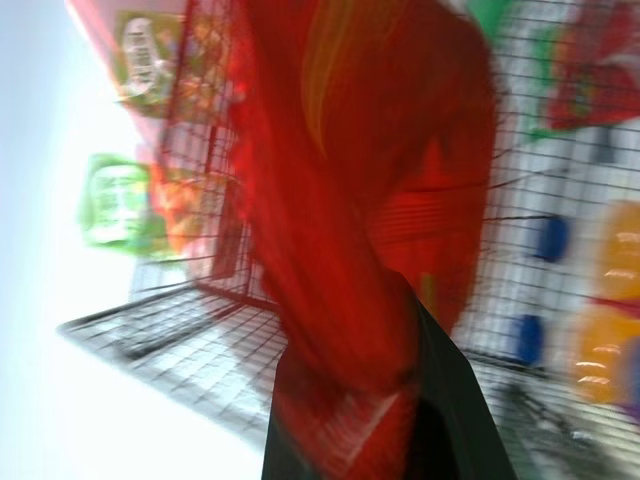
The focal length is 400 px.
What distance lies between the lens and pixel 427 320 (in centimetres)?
7.2

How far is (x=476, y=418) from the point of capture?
61 millimetres

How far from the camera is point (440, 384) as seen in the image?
0.06 meters
